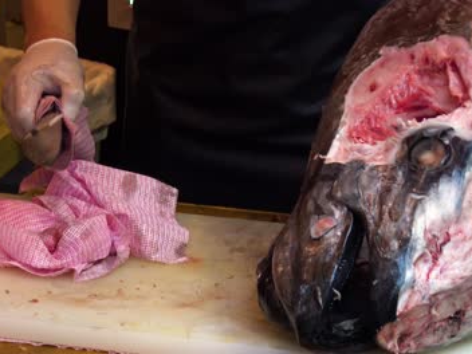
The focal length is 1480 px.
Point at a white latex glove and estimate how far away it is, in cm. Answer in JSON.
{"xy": [42, 81], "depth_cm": 165.3}
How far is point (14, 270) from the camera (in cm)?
153.5
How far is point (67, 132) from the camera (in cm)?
164.1
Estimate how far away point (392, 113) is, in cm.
141.4
